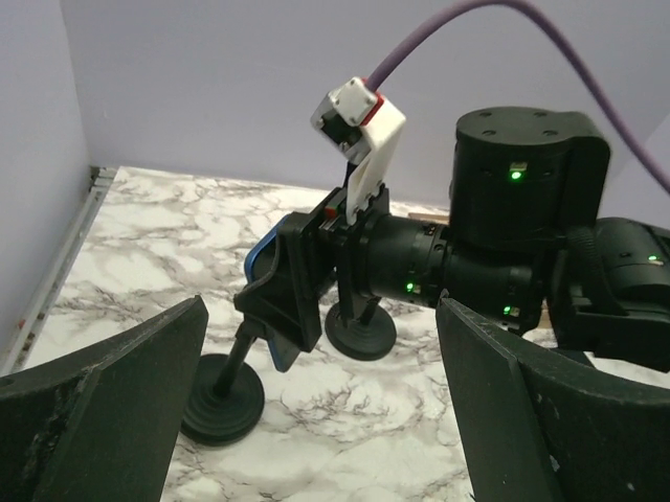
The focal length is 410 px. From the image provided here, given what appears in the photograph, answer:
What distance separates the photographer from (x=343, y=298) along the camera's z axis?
276 mm

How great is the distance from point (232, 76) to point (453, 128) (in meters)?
0.455

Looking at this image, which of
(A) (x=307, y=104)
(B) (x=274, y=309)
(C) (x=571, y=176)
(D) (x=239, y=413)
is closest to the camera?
(C) (x=571, y=176)

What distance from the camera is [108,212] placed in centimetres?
69.4

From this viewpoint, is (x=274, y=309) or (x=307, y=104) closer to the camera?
(x=274, y=309)

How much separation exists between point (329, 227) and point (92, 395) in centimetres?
17.3

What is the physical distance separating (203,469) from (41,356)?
242 mm

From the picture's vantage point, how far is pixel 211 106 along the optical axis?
0.761 meters

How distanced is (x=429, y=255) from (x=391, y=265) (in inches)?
0.98

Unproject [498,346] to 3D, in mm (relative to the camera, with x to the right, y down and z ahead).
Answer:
(38, 21, 96)

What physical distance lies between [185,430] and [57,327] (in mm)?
225

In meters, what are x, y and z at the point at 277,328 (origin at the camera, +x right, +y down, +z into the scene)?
(-0.044, 0.054, 0.304)

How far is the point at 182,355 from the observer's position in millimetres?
128

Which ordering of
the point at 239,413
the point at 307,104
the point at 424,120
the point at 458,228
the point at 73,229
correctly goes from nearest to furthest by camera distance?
the point at 458,228 → the point at 239,413 → the point at 73,229 → the point at 307,104 → the point at 424,120

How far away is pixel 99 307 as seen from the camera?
1.816ft

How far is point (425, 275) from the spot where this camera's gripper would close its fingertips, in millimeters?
117

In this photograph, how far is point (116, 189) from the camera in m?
0.743

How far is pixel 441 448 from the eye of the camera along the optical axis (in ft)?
1.729

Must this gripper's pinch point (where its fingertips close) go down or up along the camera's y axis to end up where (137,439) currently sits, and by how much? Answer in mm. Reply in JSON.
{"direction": "down", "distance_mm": 26}

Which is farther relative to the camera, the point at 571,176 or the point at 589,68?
the point at 589,68

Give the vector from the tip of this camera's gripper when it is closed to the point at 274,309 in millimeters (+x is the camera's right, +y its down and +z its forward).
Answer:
(-40, 20, 154)

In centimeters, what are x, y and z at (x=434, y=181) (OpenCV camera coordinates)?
(22.5, -17.2, 94.8)

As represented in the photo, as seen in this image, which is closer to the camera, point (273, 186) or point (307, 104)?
point (307, 104)

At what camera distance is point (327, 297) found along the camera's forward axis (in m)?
0.670

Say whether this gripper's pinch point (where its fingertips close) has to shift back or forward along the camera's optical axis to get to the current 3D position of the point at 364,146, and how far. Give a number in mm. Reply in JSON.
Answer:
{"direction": "forward", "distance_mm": 84}

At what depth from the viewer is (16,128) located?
515 mm

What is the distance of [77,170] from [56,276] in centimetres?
23.3
